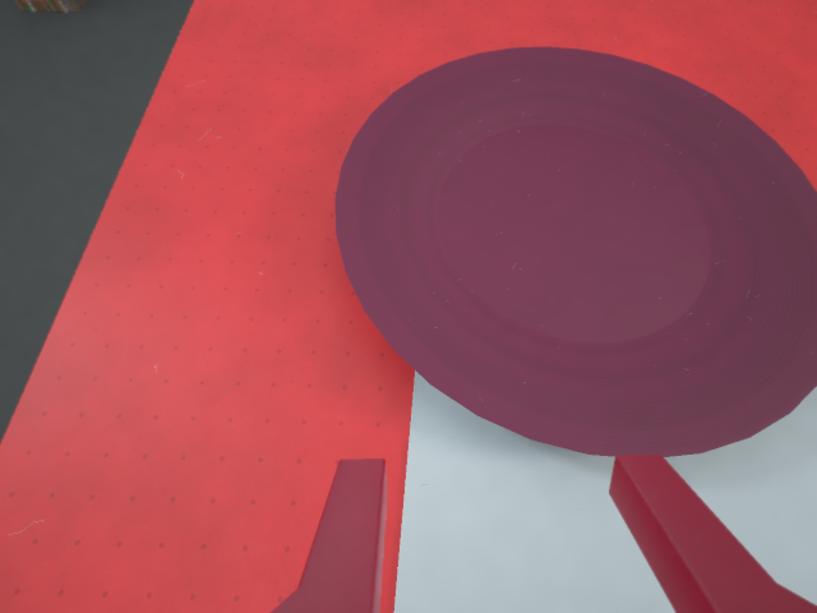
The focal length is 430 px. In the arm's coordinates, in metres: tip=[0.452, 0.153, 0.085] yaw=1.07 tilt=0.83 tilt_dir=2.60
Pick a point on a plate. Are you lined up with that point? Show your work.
Plate: at (585, 250)
Going straight down, the gripper lands at: (449, 499)
Error right in the image ≈ 0.081 m
Error up in the image ≈ 0.123 m
Image right, in the arm's axes = (cos(yaw), sin(yaw)) = (cos(1.07), sin(1.07)) = (0.480, 0.877)
Image up, in the arm's axes = (-sin(yaw), cos(yaw)) = (-0.877, 0.480)
Move = error right × image right + error up × image up = 0.081 × (0.480, 0.877) + 0.123 × (-0.877, 0.480) = (-0.069, 0.130) m
New position = tip + move = (0.452, 0.153) + (-0.069, 0.130) = (0.383, 0.283) m
Distance to move = √((-0.069)² + 0.130²) = 0.147 m
Lined up (within 0.02 m)? 0.147 ≥ 0.02, so no
